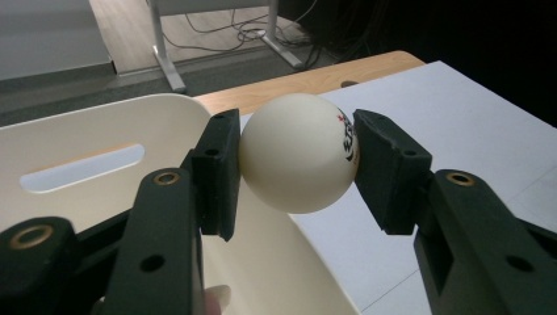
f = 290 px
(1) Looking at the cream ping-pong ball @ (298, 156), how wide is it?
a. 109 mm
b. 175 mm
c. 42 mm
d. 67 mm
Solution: c.
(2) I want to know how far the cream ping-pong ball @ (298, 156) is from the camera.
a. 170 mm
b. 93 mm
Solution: b.
